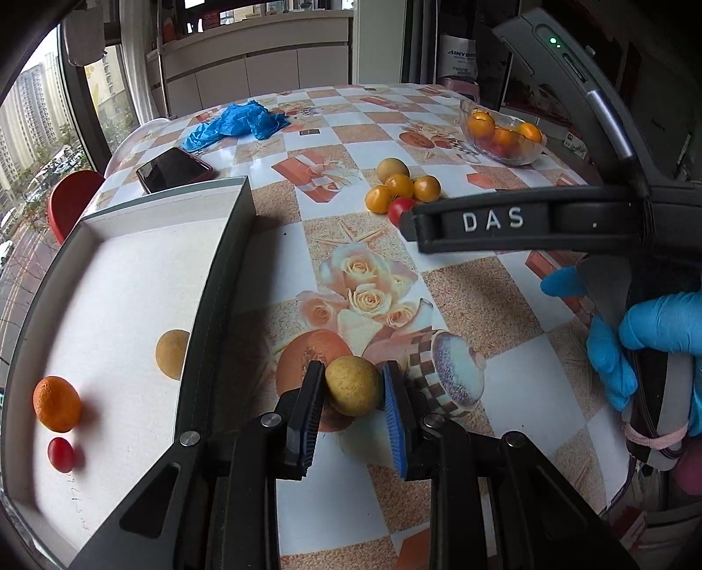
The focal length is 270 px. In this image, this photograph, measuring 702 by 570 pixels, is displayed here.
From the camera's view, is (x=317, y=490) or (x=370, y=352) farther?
(x=370, y=352)

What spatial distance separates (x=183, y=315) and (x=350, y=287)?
0.343 ft

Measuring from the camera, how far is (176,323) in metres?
0.138

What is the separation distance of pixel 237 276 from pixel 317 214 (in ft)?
0.246

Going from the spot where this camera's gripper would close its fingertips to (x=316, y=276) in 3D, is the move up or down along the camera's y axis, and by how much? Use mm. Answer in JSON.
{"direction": "up", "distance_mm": 49}

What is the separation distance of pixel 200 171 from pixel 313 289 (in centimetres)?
20.6

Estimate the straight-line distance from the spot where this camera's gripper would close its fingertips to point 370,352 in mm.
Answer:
13

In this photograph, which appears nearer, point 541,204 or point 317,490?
point 541,204

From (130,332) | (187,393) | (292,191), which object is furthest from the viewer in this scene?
(292,191)

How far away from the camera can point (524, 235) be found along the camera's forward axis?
7.3 centimetres

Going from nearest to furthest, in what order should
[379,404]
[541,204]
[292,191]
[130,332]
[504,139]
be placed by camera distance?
[541,204] < [379,404] < [130,332] < [292,191] < [504,139]

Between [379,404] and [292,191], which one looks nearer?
[379,404]

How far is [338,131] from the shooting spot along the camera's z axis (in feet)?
0.968

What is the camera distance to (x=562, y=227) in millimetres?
62

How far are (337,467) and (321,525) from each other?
30 mm

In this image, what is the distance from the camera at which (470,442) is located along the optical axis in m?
0.067

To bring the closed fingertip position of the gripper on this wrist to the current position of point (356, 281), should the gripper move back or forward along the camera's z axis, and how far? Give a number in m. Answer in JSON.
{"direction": "forward", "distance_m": 0.030}

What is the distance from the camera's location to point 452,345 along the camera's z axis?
0.452 ft

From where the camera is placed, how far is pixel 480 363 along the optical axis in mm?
131

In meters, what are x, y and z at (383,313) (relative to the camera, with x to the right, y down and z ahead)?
(0.016, 0.008, 0.148)

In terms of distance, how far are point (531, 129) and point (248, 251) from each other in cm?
36.5

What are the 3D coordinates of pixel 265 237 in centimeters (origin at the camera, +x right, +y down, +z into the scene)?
(-6.3, -4.4, 18.1)

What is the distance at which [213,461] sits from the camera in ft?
0.205

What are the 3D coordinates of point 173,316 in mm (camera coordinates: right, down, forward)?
(-112, 10, 140)

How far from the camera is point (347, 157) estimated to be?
25.0 cm

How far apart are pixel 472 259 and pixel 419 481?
5.56 inches

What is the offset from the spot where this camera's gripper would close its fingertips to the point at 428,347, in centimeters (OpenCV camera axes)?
(3.9, -1.0, 0.7)
